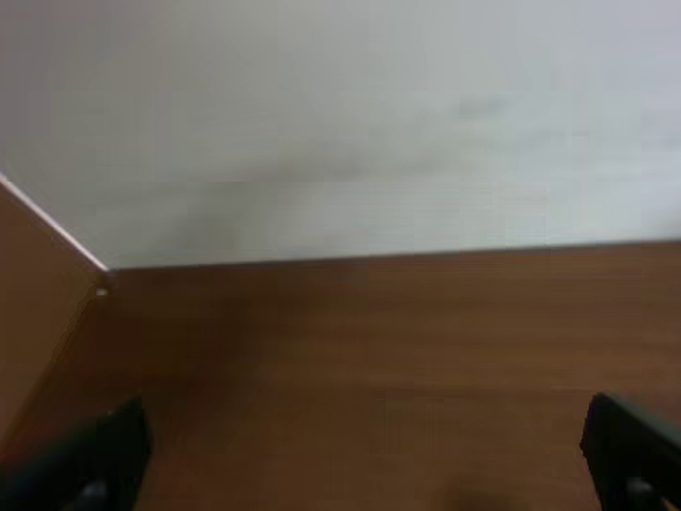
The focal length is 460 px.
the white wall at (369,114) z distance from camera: 38.3 centimeters.
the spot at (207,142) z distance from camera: 44.8 centimeters.
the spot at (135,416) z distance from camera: 9.4 centimeters.
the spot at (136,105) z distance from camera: 43.1 centimeters.
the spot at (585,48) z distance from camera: 30.2 centimeters.
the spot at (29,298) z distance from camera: 57.7 centimeters.
